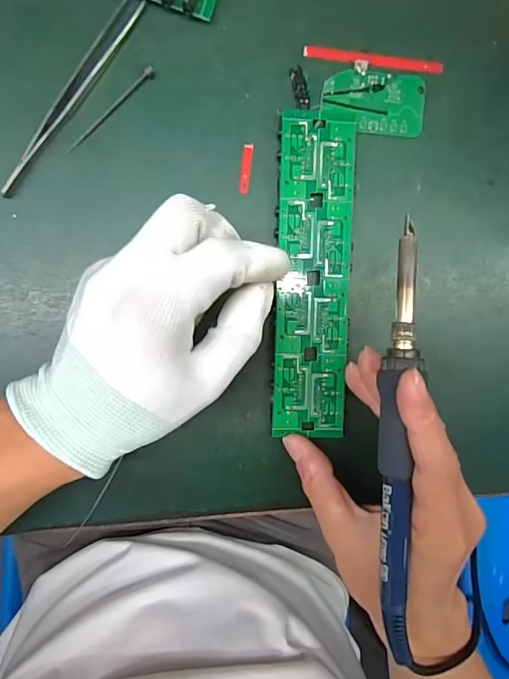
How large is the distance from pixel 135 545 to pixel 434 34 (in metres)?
0.425

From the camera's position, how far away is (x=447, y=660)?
0.250 m

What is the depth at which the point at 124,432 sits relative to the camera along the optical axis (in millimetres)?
208

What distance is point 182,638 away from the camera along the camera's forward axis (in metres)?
0.346

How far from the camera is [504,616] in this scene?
63.5 centimetres

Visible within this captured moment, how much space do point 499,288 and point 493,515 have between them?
44.3 cm

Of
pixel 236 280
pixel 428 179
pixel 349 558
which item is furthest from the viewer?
pixel 428 179

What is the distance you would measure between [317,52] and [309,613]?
16.41 inches

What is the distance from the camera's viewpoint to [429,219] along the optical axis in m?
0.273

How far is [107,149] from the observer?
0.844ft

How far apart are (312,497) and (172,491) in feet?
0.273

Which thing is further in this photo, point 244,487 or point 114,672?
point 114,672

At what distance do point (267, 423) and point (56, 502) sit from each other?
0.401 feet

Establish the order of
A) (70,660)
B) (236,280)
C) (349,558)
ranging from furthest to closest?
(70,660) > (349,558) > (236,280)

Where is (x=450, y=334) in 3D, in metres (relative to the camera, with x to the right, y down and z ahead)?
(0.120, -0.003, 0.283)

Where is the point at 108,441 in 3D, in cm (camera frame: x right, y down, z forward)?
(-6.6, 4.6, 21.0)

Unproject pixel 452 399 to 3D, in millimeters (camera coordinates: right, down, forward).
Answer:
(123, 37, 287)

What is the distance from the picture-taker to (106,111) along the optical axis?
0.255 meters

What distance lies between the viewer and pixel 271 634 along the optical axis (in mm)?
353

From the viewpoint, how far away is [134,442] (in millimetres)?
215

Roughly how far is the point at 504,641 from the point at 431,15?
750mm

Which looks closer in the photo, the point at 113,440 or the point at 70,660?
the point at 113,440

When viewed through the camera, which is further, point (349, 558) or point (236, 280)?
point (349, 558)
